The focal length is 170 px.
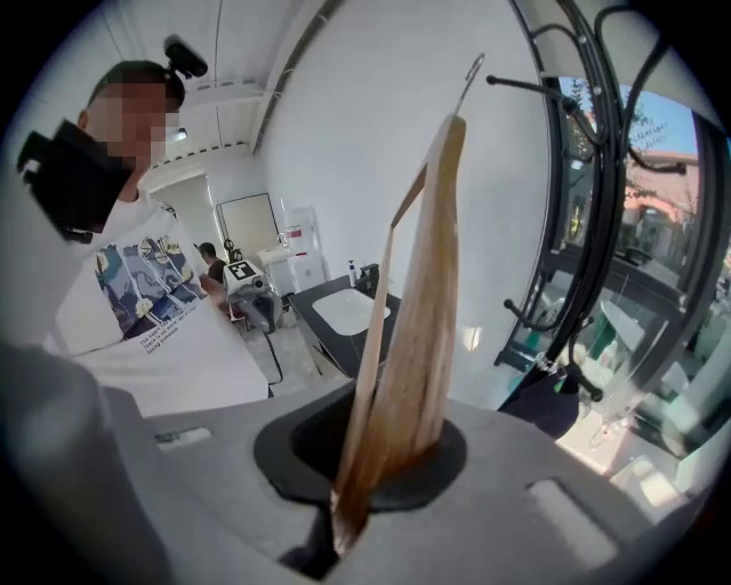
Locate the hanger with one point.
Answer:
(417, 330)

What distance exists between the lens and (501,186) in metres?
0.380

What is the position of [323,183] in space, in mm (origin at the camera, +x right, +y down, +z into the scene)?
(-315, -803, 1130)

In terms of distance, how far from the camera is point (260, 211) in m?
2.874

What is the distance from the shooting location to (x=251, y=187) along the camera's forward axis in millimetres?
2676

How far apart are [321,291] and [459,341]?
85.8 cm

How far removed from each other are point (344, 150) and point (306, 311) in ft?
3.129

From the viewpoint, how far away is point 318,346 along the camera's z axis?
802 millimetres

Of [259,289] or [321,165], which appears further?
[321,165]

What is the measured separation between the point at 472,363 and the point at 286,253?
7.631 feet

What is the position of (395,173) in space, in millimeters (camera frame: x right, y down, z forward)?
(126, -512, 650)

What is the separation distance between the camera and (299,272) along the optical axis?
1601 mm

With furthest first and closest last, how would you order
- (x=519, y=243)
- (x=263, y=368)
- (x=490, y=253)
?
(x=263, y=368), (x=490, y=253), (x=519, y=243)

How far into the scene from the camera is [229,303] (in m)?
0.335

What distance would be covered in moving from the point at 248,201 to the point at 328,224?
2.690m

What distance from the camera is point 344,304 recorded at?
96.8 centimetres

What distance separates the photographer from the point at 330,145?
2.958ft

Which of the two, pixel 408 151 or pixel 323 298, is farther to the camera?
pixel 323 298
